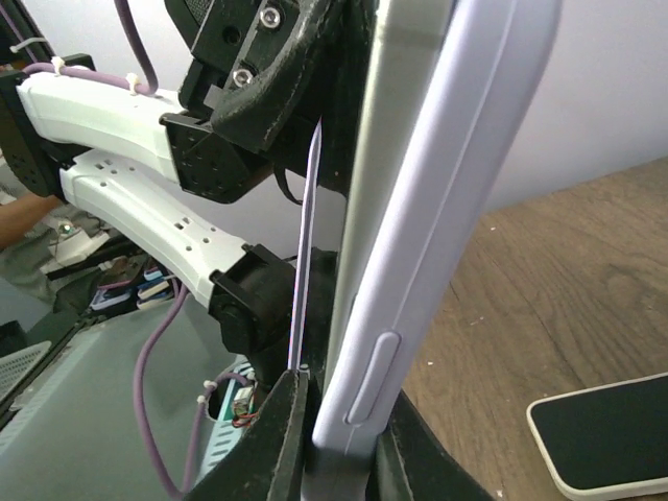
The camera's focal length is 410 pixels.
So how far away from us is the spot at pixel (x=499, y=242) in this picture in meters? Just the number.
0.546
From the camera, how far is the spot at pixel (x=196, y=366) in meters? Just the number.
0.552
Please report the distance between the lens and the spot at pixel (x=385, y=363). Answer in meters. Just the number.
0.064
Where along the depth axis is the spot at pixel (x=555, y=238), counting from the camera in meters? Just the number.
0.507
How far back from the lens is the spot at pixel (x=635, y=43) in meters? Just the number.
0.577
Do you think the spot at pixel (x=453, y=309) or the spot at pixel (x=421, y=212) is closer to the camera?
spot at pixel (x=421, y=212)
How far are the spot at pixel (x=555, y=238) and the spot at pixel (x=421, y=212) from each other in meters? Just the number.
0.526
